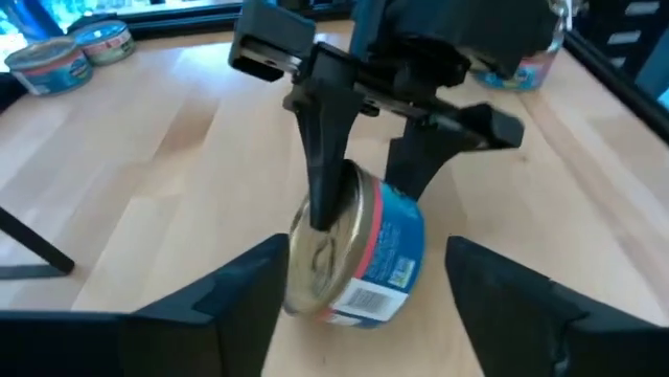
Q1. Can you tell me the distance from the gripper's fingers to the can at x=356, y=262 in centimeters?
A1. 4.0 centimetres.

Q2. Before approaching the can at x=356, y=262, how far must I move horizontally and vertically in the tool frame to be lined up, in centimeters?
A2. Left 0.2 centimetres; down 2.4 centimetres.

